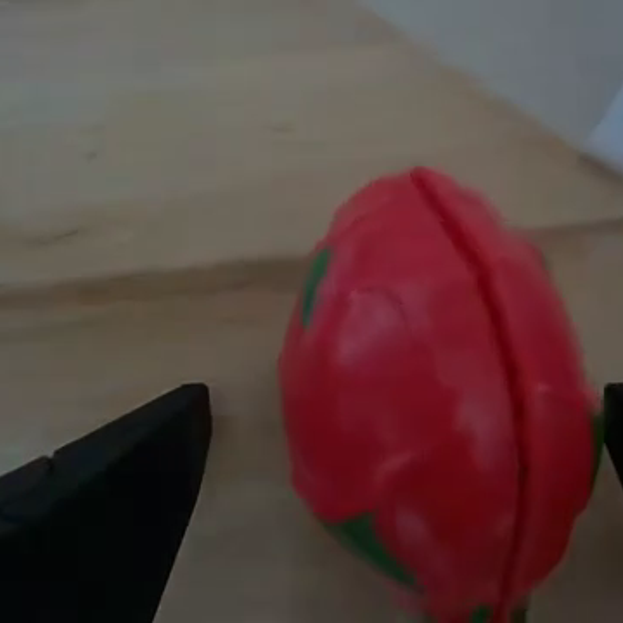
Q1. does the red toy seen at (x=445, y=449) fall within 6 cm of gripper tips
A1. Yes.

